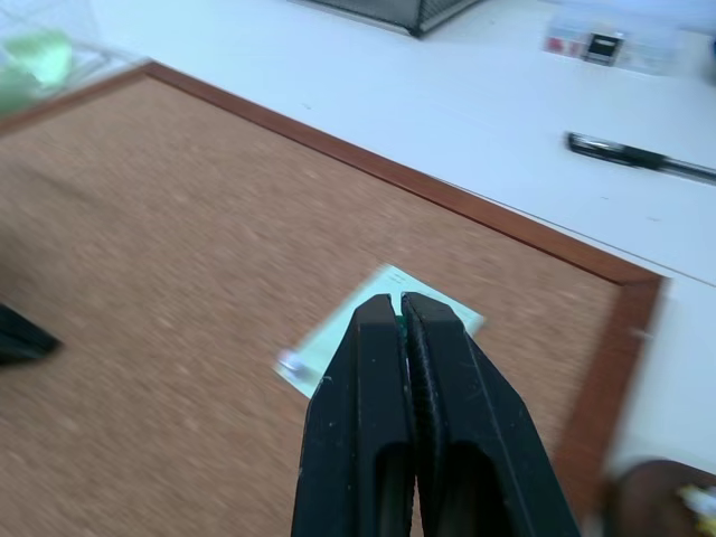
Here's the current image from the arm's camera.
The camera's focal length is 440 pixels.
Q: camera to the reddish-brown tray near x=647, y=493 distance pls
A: 0.143 metres
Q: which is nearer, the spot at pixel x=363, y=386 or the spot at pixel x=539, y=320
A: the spot at pixel x=363, y=386
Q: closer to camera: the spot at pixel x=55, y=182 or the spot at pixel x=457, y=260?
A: the spot at pixel x=457, y=260
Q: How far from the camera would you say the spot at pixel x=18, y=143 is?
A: 0.270 metres
